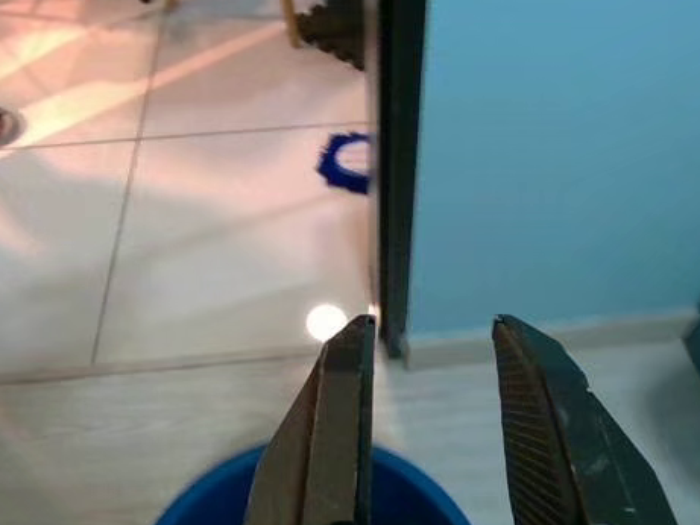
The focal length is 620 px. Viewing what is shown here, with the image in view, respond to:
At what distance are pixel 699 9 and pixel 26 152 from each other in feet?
3.651

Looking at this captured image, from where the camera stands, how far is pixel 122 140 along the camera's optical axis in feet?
3.878

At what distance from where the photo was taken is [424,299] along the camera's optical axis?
76.9 centimetres

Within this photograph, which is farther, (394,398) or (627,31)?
(394,398)

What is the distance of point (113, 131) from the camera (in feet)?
3.930

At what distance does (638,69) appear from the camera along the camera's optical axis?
1.665 feet

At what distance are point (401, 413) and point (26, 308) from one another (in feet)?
1.920

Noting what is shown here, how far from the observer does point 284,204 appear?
1070mm

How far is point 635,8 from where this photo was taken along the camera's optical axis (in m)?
0.462

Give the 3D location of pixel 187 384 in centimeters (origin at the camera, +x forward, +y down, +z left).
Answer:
(87.7, 17.0, 22.5)

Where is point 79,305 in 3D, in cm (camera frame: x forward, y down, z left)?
(96.0, 6.6, 40.7)

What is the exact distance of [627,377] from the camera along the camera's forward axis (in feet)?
2.795

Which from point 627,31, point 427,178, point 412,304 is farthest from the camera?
point 412,304

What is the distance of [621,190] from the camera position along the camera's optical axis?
631 mm

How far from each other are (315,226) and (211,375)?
298mm

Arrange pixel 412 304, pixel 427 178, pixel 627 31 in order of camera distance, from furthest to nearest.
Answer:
pixel 412 304 > pixel 427 178 > pixel 627 31

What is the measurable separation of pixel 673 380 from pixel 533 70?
1.827 feet

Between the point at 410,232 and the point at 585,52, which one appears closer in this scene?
the point at 585,52

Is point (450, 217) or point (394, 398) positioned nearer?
point (450, 217)

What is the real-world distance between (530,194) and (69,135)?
3.040 ft

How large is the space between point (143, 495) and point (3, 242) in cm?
50.7

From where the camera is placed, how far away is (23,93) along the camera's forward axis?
127.5 centimetres

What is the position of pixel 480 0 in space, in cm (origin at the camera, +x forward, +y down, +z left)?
(45.1, -19.1, -9.6)
